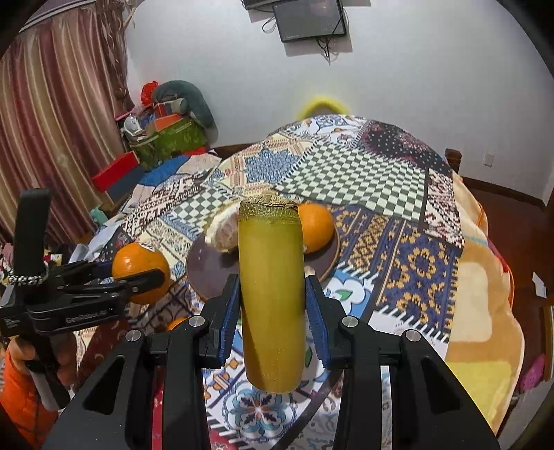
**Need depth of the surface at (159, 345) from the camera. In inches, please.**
2.6

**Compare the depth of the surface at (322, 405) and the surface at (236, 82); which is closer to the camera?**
surface at (322, 405)

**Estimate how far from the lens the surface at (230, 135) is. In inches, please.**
62.7

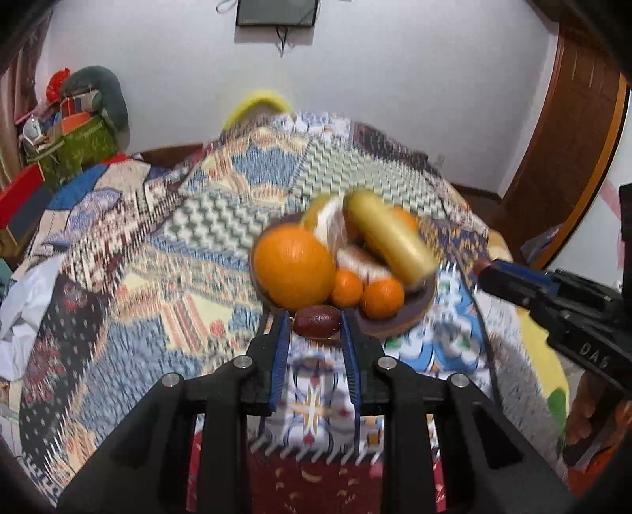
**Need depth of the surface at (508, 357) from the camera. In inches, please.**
7.0

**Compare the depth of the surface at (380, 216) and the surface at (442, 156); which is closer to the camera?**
surface at (380, 216)

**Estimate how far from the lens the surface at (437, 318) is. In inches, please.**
8.3

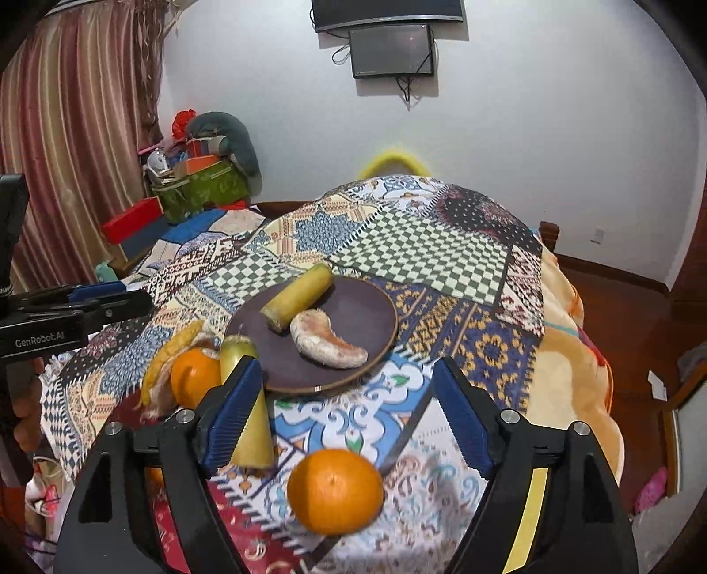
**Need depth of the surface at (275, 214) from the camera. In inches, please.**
39.6

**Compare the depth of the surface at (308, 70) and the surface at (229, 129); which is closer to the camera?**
surface at (308, 70)

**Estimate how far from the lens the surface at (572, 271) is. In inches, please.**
48.0

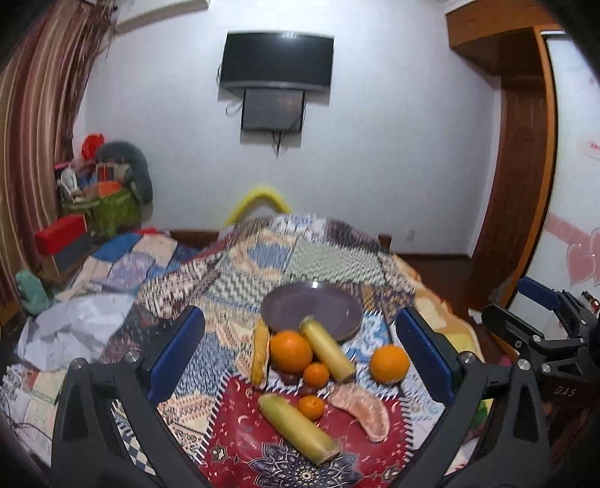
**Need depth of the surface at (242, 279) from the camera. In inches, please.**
20.3

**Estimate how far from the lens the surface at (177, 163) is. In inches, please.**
55.3

